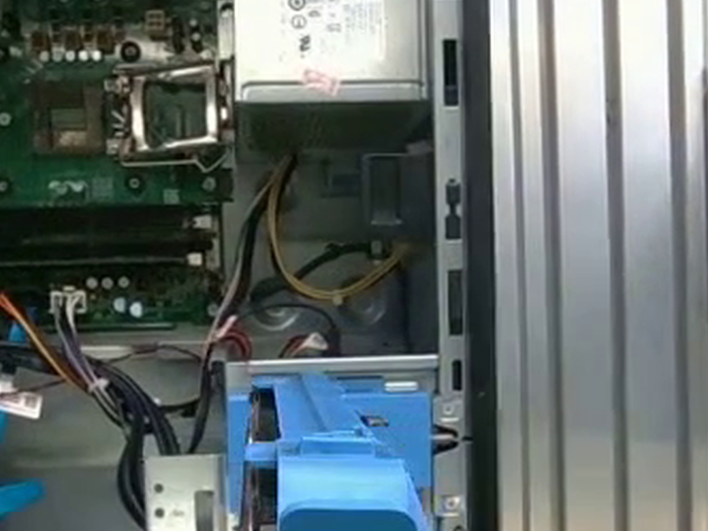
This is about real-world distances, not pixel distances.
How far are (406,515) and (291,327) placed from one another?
0.386 meters

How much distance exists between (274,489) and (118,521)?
404mm

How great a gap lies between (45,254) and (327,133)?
0.568 feet

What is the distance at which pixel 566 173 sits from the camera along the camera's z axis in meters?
0.534

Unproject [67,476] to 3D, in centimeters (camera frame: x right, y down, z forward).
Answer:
(-17.0, 12.6, 48.3)

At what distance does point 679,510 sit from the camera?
538mm

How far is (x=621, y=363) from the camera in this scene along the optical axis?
21.08 inches

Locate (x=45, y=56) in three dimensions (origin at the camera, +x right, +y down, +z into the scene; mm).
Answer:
(-173, -118, 467)

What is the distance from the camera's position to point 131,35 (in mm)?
479

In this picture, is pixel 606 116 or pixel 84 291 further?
pixel 606 116

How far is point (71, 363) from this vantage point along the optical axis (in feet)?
1.369

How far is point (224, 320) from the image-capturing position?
47.4 cm

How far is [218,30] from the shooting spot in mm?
488

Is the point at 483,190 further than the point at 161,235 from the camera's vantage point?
No

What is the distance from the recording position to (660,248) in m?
0.540

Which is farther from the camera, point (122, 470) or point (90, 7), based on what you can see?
point (90, 7)

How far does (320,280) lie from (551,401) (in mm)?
162

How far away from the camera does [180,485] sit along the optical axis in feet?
1.095

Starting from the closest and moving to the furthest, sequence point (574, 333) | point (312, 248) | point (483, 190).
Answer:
point (483, 190)
point (312, 248)
point (574, 333)

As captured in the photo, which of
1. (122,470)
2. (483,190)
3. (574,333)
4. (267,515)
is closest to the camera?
(267,515)

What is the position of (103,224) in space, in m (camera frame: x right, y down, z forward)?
(-0.141, -0.023, 0.467)

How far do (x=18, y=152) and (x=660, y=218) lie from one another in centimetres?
38.5

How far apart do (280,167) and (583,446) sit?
25.2cm
